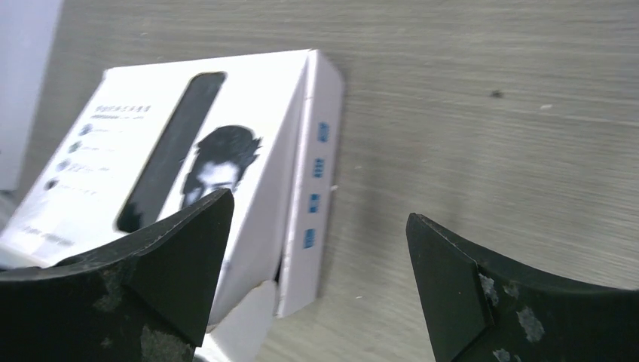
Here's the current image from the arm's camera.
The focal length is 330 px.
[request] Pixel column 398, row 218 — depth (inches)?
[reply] 10.6in
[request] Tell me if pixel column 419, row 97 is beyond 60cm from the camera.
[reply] No
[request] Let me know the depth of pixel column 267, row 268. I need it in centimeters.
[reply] 22.7cm
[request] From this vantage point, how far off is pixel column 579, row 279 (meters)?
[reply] 0.213m
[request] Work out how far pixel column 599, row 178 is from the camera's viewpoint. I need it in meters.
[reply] 0.213m
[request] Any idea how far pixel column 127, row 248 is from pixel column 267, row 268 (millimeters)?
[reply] 147mm
